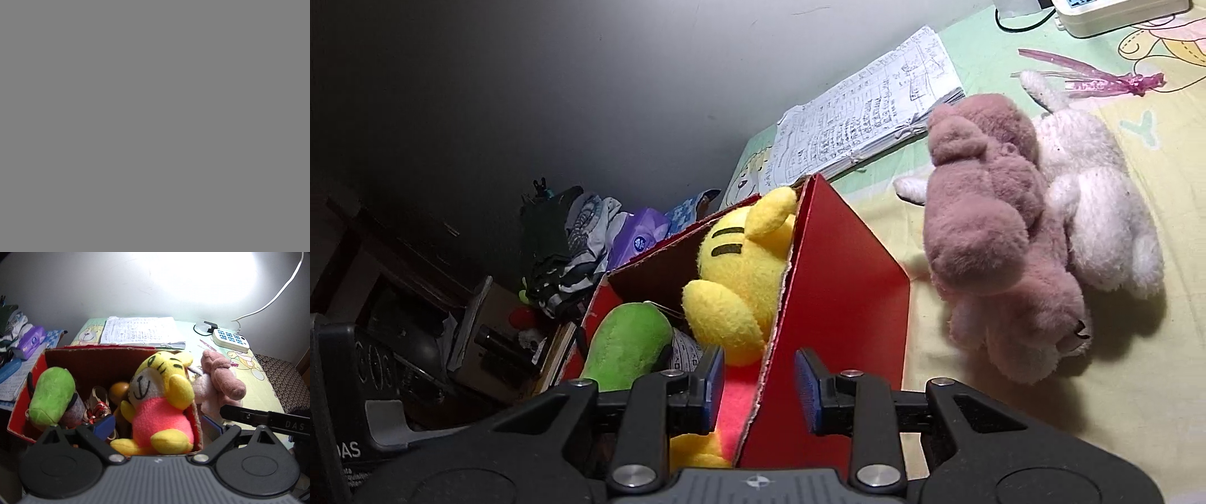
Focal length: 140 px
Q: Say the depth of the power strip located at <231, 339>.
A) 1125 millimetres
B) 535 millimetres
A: B
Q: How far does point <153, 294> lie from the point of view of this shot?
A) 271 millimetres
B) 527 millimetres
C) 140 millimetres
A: B
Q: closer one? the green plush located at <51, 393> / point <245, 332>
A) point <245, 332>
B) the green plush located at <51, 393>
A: B
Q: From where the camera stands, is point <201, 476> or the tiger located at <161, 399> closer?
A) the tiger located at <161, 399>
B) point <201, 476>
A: B
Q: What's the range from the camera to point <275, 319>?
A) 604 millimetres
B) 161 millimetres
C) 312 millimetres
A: A
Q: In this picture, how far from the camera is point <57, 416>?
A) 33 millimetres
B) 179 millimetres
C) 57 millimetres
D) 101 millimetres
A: B
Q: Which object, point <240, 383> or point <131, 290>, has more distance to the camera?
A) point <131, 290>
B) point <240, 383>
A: A
